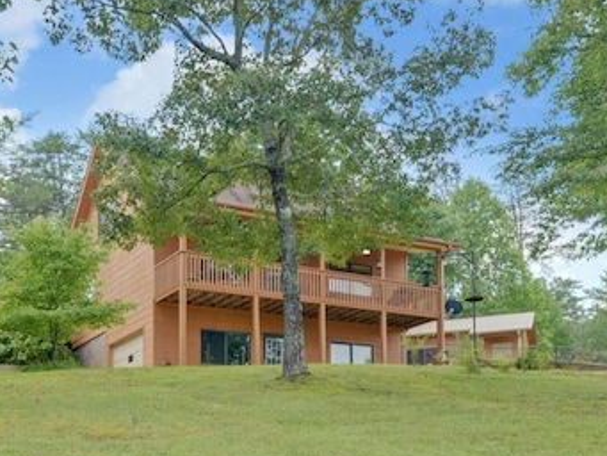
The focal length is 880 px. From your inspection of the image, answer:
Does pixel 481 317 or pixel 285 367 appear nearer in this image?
pixel 285 367

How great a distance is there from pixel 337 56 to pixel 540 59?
3759 millimetres

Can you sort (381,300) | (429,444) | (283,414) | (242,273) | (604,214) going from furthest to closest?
(381,300) > (242,273) > (604,214) > (283,414) > (429,444)

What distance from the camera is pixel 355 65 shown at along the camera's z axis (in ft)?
52.0

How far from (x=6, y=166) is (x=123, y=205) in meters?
28.8

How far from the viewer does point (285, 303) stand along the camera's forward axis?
1628 centimetres

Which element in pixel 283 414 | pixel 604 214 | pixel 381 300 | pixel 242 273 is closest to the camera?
pixel 283 414

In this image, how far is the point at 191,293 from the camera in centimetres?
2259

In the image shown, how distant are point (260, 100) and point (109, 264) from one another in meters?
15.3

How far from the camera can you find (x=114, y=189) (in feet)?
55.0

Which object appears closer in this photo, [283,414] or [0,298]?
[283,414]

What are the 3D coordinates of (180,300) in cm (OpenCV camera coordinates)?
(-307, 180, 2201)

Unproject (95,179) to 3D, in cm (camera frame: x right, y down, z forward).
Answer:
(-632, -148, 2688)

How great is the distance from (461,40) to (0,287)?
472 inches

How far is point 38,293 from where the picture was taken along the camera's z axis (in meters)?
20.7

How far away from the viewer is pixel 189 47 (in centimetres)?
1718

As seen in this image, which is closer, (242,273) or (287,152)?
(287,152)

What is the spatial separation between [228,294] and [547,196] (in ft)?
32.2

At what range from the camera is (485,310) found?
40.9 meters

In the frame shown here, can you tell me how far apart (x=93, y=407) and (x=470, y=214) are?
106ft

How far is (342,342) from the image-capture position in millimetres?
26041

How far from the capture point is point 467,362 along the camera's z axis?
63.5 ft

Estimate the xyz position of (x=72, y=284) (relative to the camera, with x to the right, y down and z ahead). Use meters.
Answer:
(-5.50, 1.34, 20.95)
